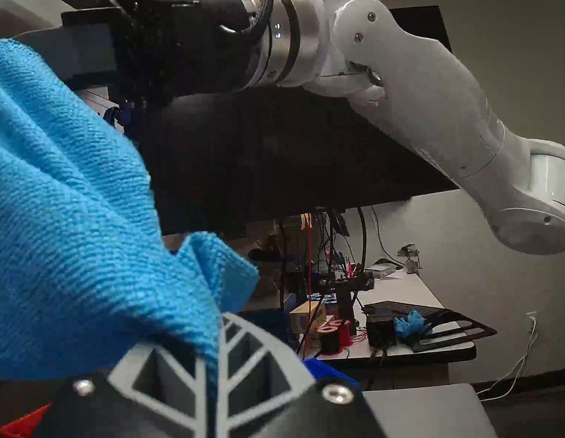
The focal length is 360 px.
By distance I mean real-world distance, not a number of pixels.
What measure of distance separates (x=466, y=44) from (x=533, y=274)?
1472 millimetres

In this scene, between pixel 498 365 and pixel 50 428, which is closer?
pixel 50 428

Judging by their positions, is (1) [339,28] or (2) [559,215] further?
(2) [559,215]

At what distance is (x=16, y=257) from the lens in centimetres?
9.2

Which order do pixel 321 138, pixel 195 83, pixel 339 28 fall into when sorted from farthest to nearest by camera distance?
pixel 321 138 > pixel 339 28 > pixel 195 83

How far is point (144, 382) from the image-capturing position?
82 mm

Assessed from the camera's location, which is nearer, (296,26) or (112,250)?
(112,250)

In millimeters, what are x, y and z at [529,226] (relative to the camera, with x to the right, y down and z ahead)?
(252, 8, 369)

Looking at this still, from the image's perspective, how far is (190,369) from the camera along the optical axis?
0.093 m

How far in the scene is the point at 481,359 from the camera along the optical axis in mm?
2274

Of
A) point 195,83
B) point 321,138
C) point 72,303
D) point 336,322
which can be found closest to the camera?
point 72,303

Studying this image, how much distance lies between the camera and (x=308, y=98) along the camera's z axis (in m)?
0.653

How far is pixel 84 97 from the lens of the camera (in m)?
0.686

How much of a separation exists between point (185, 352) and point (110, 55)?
0.162 metres

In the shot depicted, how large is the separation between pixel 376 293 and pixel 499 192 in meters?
1.408

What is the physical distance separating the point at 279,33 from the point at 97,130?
0.163m

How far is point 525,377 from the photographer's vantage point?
2.198m

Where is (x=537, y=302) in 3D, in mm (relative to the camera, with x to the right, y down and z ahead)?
(1588, 506, 2208)

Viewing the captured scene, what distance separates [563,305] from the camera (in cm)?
217.5

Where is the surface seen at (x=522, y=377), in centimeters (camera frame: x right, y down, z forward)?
(154.0, 98.4, 220.6)

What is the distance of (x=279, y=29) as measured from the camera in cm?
23.8

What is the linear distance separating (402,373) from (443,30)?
2.529 feet

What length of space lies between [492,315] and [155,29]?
8.496 feet
